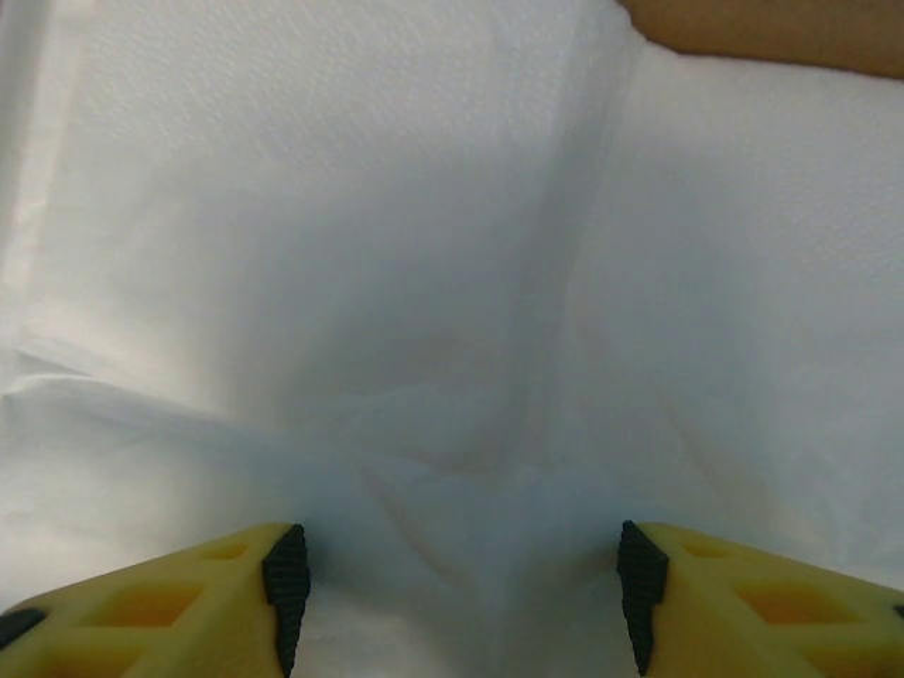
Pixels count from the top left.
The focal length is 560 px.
the white napkin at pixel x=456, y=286 sideways distance from gripper: Left: 1 mm
the white napkin distance from viewpoint: 91 mm
